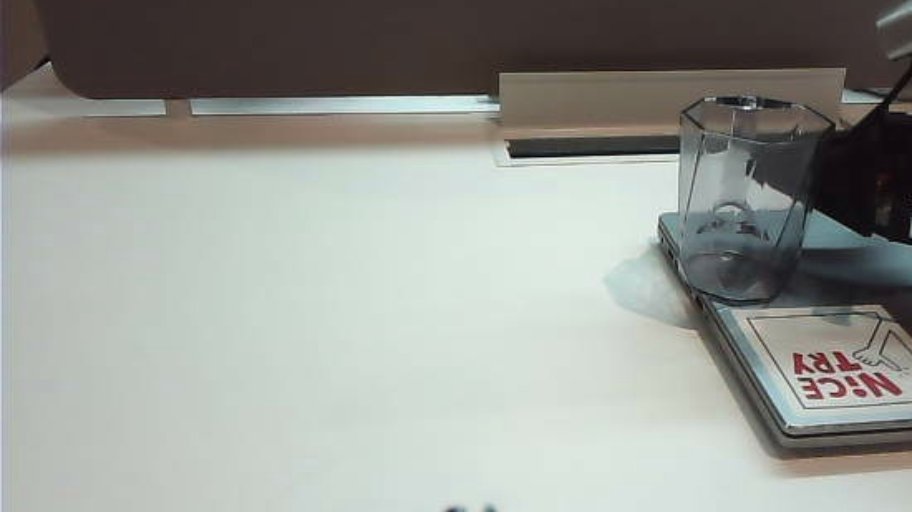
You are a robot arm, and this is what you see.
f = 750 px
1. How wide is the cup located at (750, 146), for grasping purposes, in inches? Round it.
It's about 3 inches across.
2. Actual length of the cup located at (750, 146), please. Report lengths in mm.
122 millimeters or so.
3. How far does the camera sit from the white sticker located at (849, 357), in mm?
The white sticker located at (849, 357) sits about 396 millimeters away.
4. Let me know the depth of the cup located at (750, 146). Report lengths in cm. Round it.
Its depth is about 41 centimeters.
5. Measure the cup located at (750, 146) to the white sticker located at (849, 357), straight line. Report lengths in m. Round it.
Straight line: 0.12 meters.
